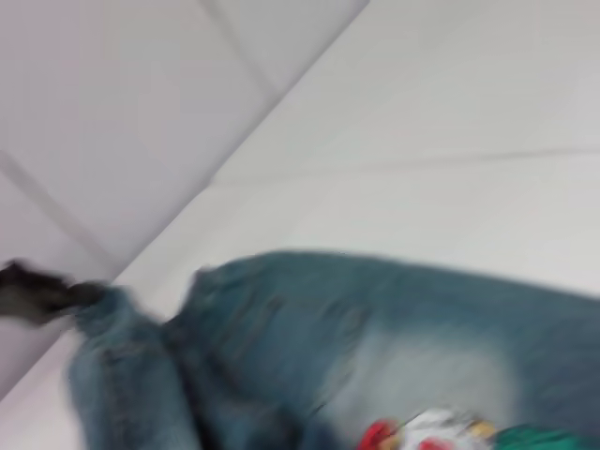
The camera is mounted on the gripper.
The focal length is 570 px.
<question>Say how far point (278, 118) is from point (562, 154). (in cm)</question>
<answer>58.8</answer>
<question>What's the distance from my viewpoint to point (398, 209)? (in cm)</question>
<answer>50.5</answer>
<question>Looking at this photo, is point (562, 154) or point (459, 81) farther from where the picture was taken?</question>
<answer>point (459, 81)</answer>
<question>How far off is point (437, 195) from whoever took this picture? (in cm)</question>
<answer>48.4</answer>
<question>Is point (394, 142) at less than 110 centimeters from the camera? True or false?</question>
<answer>True.</answer>
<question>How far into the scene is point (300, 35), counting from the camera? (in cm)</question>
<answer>102.7</answer>
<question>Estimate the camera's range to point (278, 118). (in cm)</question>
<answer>94.7</answer>
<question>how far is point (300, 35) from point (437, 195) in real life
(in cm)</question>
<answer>64.1</answer>
